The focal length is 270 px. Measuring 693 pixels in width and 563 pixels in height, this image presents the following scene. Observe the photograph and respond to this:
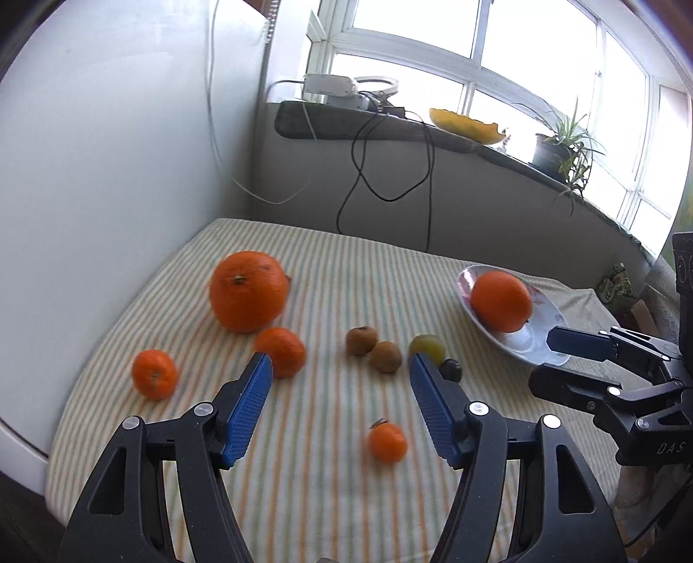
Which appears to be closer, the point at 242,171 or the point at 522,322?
the point at 522,322

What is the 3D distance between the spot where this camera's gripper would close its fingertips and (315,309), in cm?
13.6

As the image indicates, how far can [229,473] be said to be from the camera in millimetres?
125

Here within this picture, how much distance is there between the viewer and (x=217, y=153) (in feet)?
1.18

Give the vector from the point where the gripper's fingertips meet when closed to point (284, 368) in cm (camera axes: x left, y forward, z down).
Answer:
(4.0, 5.0, 2.3)

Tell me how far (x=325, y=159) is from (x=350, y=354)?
0.43m

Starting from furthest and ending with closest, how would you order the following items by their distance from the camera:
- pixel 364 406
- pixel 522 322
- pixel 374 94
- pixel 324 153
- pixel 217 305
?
pixel 374 94 → pixel 324 153 → pixel 522 322 → pixel 217 305 → pixel 364 406

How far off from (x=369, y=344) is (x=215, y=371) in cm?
12.8

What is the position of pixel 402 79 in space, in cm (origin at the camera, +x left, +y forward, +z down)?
(-29.2, 95.1, -98.9)

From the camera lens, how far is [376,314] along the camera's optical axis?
270 mm

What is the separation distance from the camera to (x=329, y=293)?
11.21 inches

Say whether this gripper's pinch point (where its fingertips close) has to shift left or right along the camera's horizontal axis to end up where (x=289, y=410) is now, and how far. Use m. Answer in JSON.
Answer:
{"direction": "left", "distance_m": 0.036}

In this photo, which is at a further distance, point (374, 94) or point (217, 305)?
point (374, 94)

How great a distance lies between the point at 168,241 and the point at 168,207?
45 millimetres

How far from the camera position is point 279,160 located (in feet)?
1.68

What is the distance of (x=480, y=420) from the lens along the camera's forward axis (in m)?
0.07

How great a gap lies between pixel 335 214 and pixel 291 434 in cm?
49.7

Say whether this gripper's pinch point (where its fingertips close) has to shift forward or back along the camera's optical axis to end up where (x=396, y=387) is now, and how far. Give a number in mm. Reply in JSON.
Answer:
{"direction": "forward", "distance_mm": 70}

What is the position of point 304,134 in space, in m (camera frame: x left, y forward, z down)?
(0.075, 0.474, -0.312)

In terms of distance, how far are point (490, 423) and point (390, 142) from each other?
53.6 centimetres

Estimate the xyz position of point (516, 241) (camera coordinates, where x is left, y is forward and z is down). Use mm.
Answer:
(-461, 584, -123)

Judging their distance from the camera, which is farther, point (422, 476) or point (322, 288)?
point (322, 288)

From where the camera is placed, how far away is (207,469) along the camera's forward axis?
4.8cm

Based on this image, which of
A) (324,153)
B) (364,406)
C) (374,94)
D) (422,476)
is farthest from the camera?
(374,94)

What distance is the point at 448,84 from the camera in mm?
933

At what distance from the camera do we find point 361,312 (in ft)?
0.88

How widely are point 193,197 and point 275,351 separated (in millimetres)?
283
